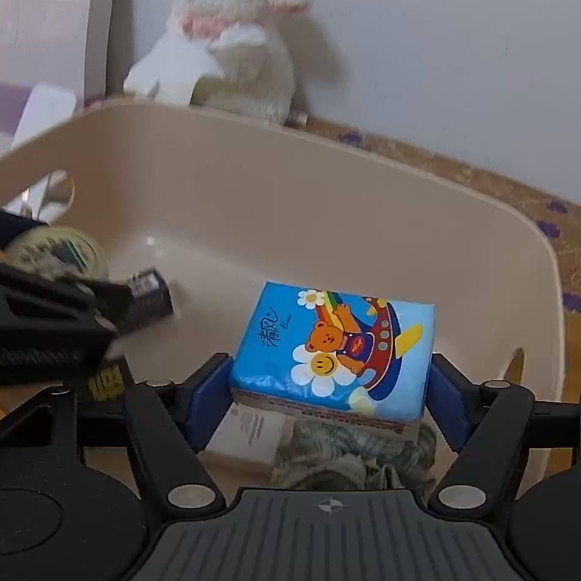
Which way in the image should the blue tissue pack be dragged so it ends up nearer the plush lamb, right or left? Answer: Left
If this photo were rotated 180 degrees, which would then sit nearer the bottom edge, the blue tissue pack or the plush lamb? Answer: The plush lamb
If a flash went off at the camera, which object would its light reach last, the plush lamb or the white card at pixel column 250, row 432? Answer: The plush lamb
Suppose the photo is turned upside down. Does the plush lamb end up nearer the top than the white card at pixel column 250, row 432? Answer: No
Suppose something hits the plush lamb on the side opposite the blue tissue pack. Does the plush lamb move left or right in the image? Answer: Right
